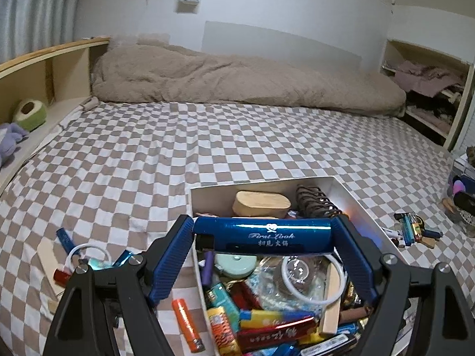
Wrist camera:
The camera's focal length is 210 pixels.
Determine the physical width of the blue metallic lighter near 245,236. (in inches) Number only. 0.8
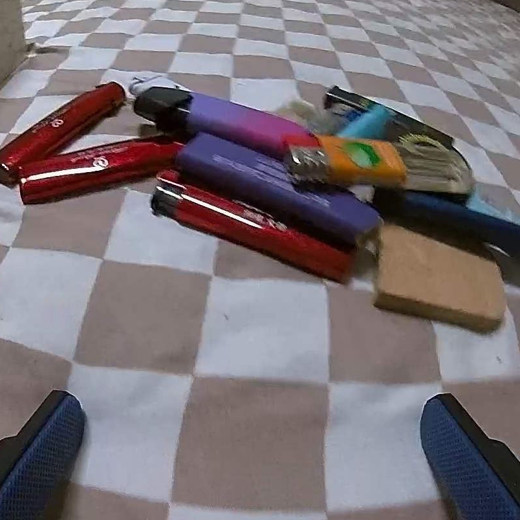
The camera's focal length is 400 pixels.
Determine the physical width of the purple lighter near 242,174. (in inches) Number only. 0.7
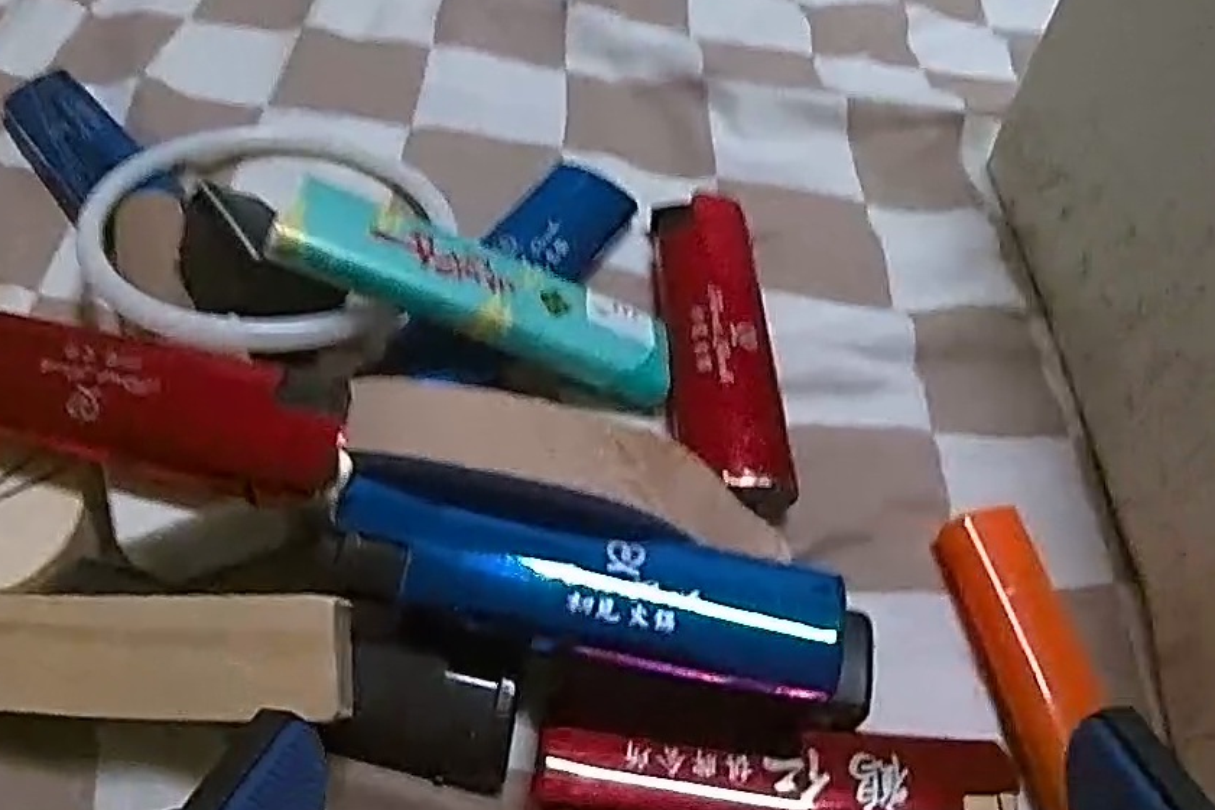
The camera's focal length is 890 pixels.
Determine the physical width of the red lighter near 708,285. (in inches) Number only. 0.8
